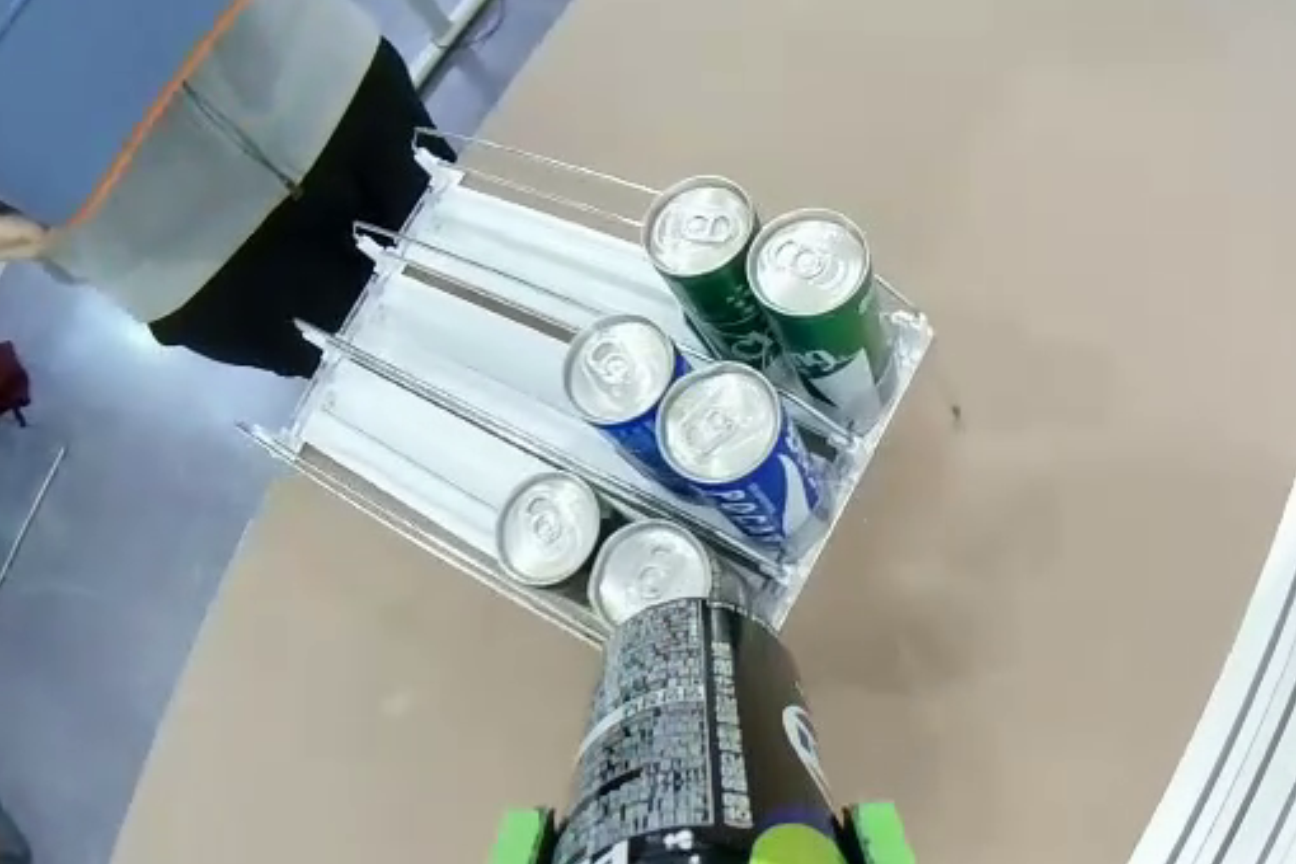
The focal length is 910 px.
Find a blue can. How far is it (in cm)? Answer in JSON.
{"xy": [728, 433], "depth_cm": 36.2}
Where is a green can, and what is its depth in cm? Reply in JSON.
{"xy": [811, 278], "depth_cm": 36.5}
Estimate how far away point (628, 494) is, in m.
0.51
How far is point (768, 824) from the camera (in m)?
0.12
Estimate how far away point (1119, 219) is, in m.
0.48
